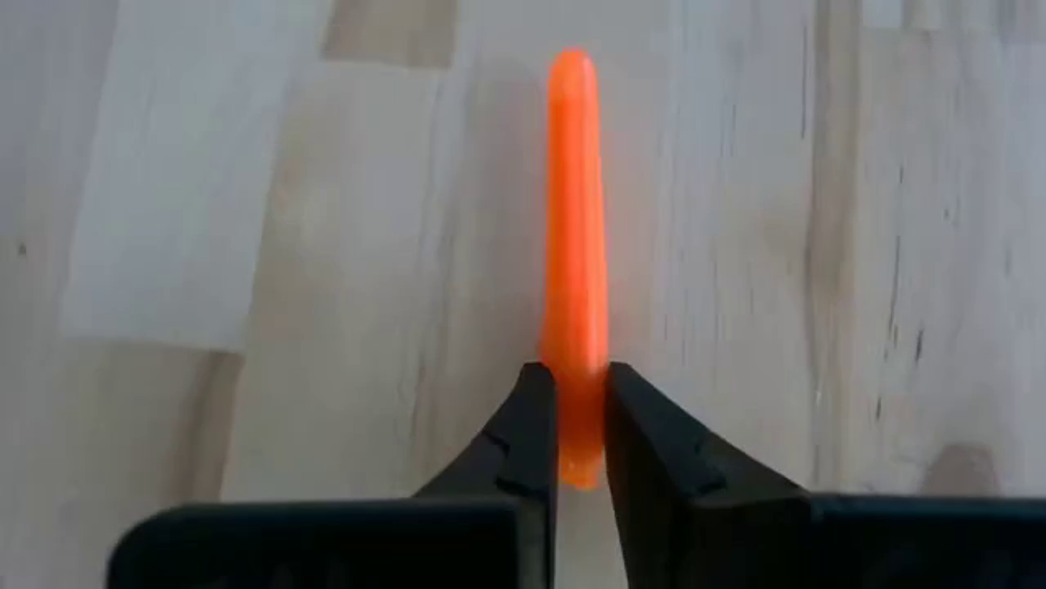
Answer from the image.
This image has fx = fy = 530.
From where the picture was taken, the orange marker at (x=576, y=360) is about 9.0 cm away.
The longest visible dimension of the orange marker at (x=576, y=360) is 7.6 cm.
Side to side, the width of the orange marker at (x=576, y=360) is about 1.0 cm.
